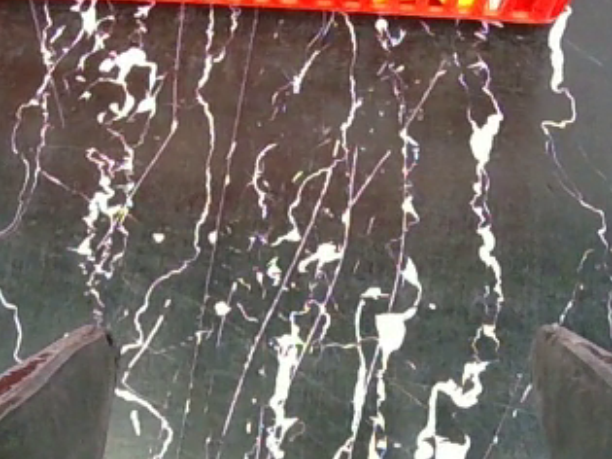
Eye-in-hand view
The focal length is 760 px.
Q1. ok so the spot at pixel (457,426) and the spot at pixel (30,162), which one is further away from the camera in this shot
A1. the spot at pixel (30,162)

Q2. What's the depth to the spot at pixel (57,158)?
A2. 39.6 cm

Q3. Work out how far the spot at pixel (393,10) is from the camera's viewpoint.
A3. 39.2 cm

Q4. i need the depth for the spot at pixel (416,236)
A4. 36.8 cm

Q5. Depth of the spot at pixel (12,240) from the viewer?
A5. 38.3 cm

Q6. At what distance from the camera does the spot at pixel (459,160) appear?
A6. 37.9 cm

